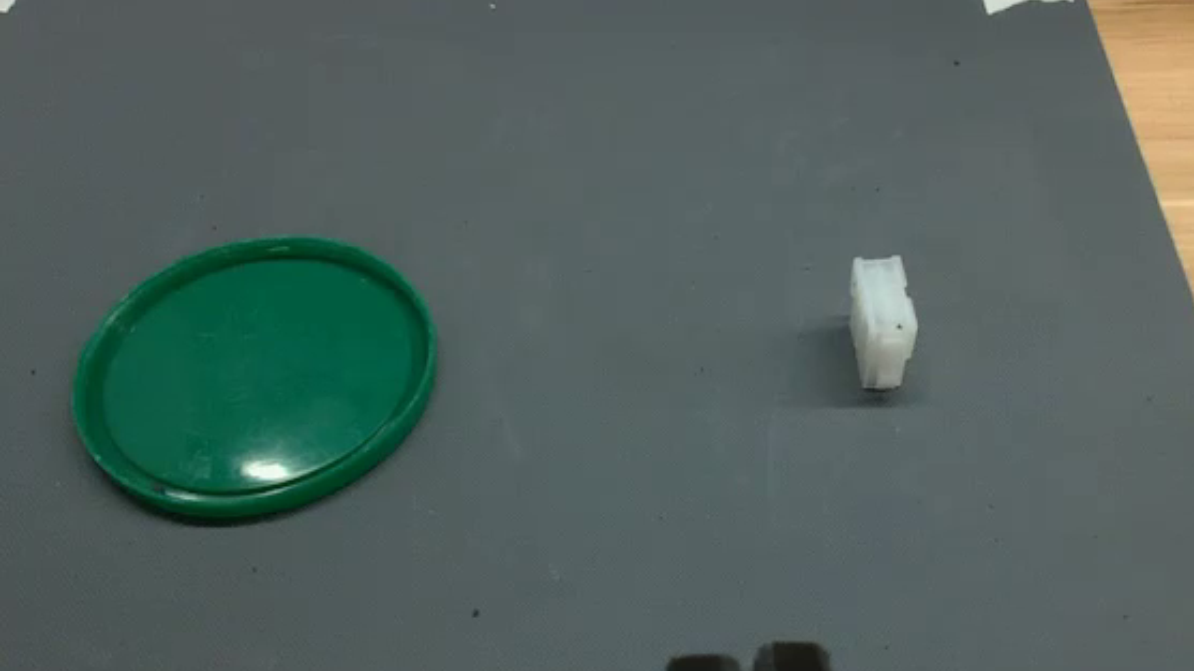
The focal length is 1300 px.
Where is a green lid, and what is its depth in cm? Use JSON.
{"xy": [264, 369], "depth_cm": 33.2}
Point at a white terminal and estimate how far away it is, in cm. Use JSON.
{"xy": [884, 326], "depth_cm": 31.5}
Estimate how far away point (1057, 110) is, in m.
0.40
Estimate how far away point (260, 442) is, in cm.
31.8
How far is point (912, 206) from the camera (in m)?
0.37
